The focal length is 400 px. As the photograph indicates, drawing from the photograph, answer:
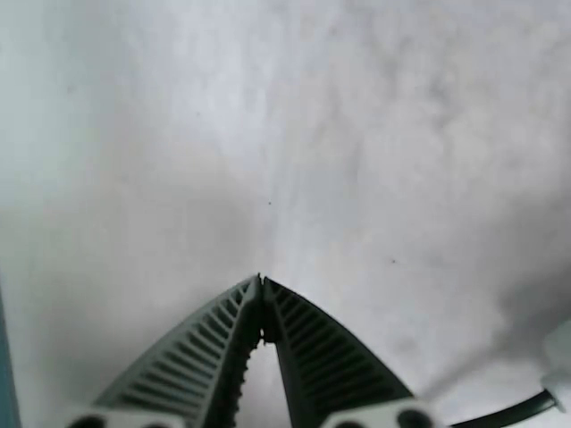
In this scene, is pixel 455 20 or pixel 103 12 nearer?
pixel 455 20

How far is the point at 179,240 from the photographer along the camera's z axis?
15.8 cm

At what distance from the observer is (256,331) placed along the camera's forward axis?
118 millimetres

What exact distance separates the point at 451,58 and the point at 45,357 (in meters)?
0.198

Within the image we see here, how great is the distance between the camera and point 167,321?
0.529 feet

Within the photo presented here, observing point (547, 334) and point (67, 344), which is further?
point (67, 344)

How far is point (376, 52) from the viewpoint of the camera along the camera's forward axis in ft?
0.464

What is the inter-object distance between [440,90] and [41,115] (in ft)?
0.508

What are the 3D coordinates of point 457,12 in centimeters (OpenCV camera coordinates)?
(5.8, -6.8, 13.6)

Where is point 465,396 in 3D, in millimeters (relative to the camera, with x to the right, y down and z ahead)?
(64, 65, 144)

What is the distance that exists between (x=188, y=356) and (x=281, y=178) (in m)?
0.076

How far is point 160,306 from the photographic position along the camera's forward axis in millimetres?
161

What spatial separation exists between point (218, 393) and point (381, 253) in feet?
0.267

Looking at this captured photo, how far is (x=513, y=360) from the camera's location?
0.141m

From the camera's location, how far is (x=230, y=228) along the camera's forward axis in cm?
15.5

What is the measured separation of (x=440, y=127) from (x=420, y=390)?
0.309ft

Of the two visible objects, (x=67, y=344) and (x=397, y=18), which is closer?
(x=397, y=18)

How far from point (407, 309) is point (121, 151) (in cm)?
12.5

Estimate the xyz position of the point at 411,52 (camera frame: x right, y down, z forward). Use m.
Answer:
(0.043, -0.056, 0.140)

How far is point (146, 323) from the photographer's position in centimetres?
16.3

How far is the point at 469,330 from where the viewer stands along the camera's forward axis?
0.142 meters
